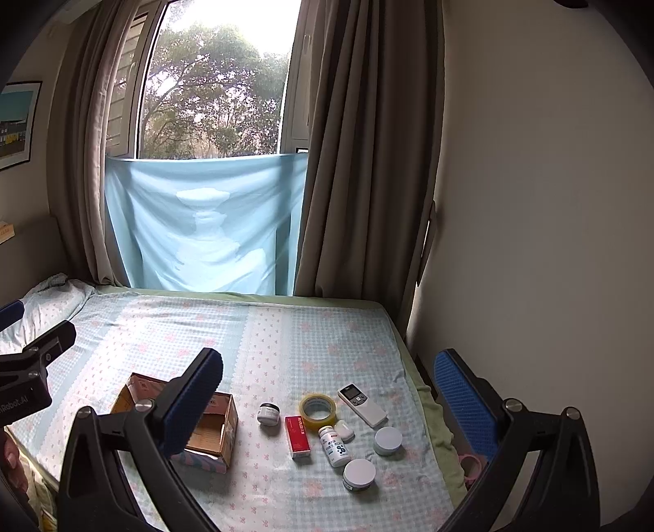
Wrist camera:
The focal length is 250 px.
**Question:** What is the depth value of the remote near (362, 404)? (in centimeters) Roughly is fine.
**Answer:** 62 centimeters.

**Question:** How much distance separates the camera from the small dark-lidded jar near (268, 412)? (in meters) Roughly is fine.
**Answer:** Somewhere near 0.54 meters.

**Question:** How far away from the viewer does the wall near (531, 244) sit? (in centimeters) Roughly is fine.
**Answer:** It's about 50 centimeters away.

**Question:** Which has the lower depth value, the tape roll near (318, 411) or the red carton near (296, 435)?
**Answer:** The red carton, by the look of it.

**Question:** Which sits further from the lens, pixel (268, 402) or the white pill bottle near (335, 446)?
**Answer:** Pixel (268, 402).

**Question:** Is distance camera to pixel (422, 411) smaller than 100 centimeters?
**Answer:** Yes.

